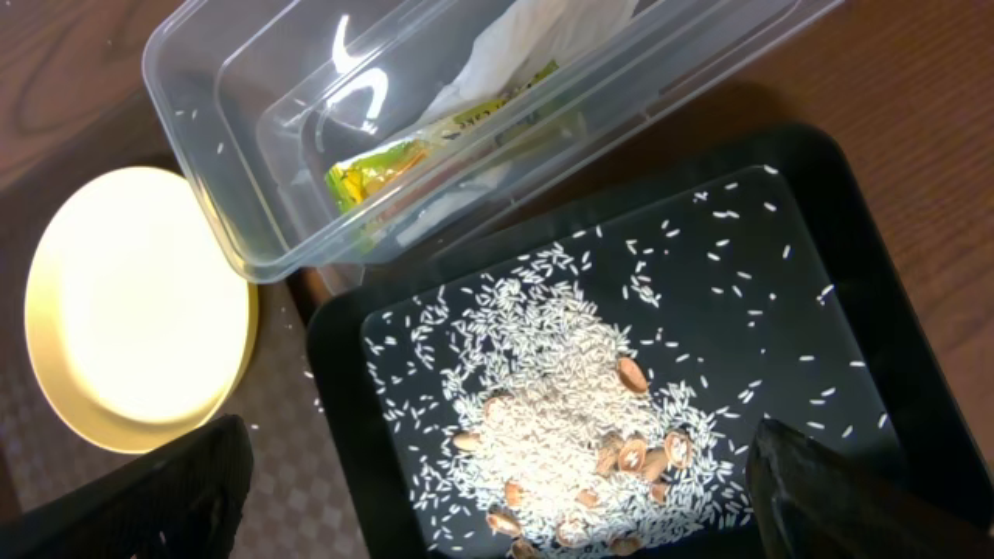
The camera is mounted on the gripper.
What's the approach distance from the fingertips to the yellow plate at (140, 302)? 23.3 cm.
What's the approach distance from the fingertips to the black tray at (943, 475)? 8.7 cm.
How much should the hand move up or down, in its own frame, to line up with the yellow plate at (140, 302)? Down: 8.8 cm.
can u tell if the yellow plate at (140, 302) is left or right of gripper Left.
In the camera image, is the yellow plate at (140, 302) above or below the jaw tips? Above.
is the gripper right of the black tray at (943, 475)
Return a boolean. False
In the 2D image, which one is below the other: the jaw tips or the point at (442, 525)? The point at (442, 525).
